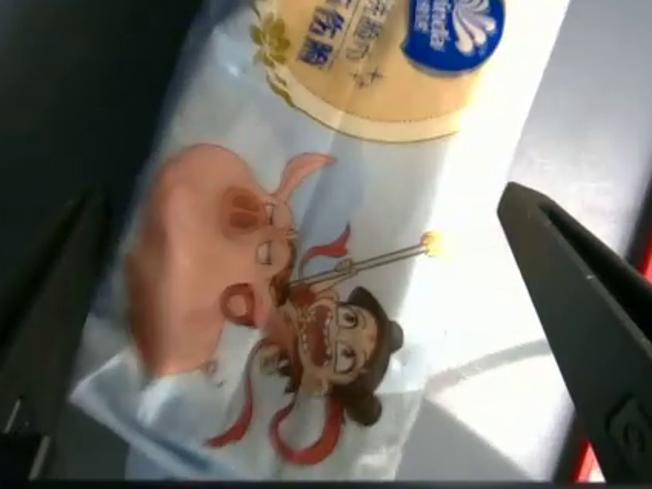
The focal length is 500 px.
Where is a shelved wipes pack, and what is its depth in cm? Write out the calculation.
Pixel: (369, 40)
Endpoints: (163, 130), (466, 236)
Span in the image = √((466 − 163)² + (236 − 130)²) = 321 px
Real span ≈ 7.3 cm
Distance = focal length × real span / span in the image = 500 × 7.3 / 321 = 11.4 cm
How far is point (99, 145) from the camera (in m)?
0.234
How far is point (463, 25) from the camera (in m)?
0.101
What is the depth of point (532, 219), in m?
0.113
